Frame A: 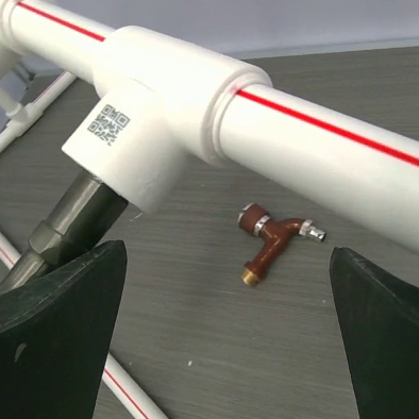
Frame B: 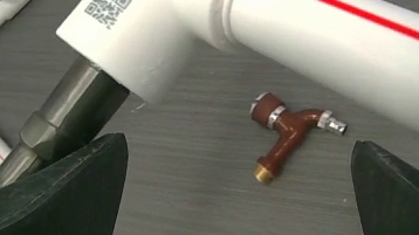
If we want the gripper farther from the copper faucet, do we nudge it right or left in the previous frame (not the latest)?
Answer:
Left.
